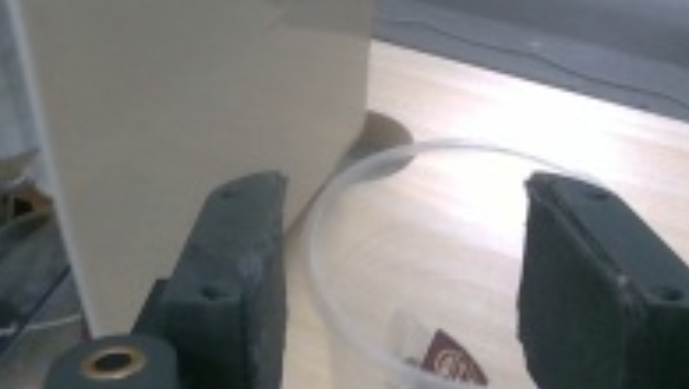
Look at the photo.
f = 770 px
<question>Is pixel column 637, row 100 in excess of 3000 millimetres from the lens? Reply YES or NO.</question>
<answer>NO.</answer>
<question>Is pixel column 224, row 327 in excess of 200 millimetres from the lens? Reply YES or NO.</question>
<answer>NO.</answer>
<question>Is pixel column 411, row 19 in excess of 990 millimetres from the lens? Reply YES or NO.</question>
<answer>YES.</answer>
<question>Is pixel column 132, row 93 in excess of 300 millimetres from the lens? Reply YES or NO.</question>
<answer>NO.</answer>
